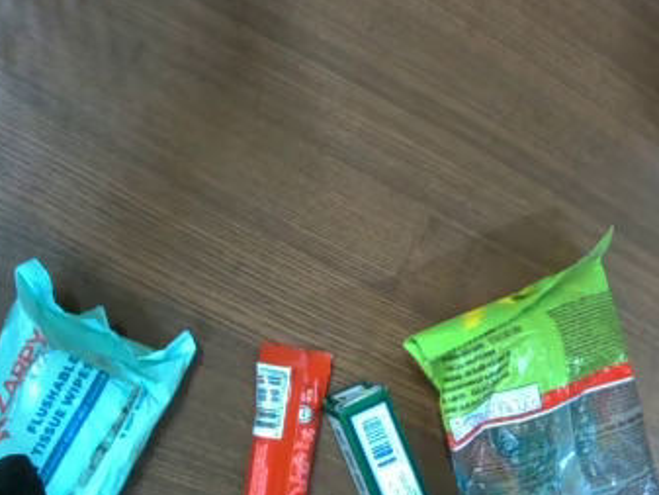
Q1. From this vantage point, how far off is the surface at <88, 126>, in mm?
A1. 292 millimetres

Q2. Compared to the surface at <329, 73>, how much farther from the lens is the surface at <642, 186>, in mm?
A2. 50 millimetres

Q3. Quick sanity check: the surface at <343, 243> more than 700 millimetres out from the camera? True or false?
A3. false

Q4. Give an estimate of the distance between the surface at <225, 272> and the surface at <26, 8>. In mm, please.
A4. 147 millimetres

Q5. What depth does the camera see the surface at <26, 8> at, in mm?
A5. 291 millimetres

